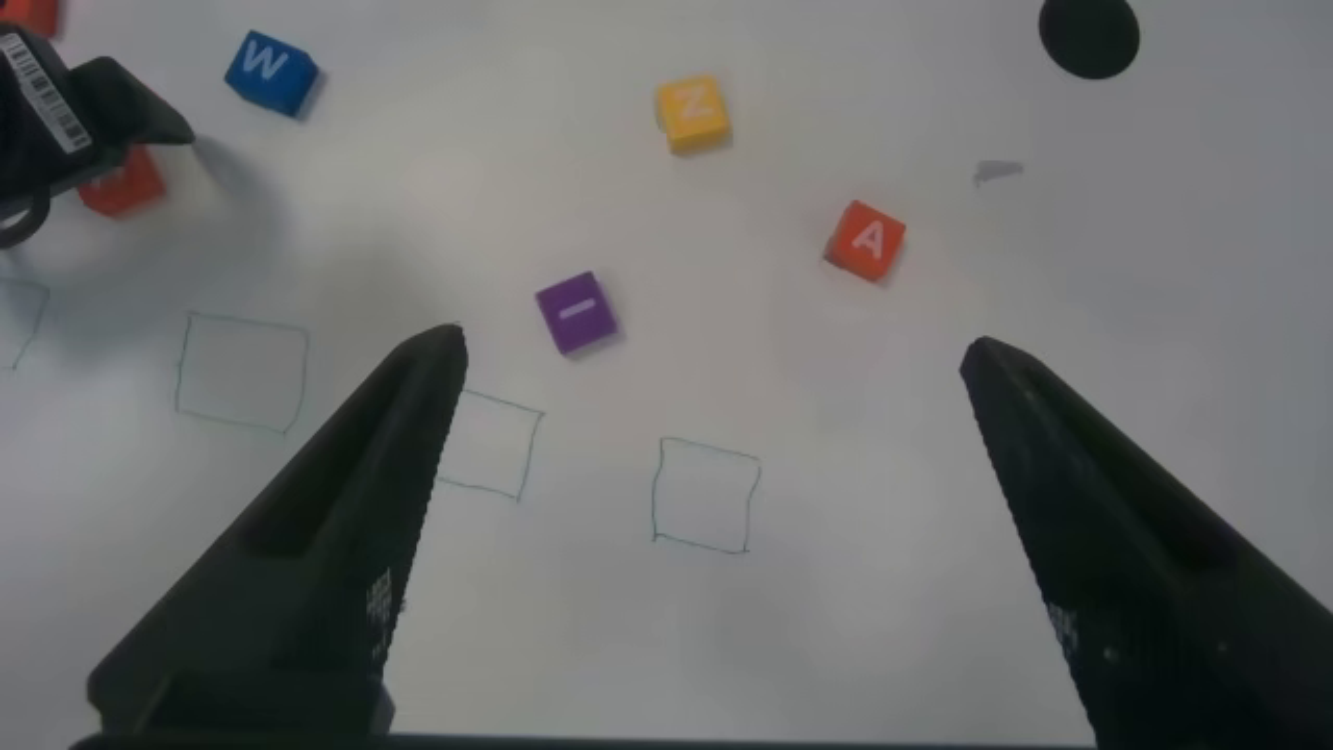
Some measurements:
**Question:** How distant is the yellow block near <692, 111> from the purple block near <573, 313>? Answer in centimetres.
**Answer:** 12

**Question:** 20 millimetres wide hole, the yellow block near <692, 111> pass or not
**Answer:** No.

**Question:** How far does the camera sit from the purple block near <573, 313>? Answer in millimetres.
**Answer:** 320

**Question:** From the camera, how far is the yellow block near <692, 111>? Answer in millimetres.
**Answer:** 337

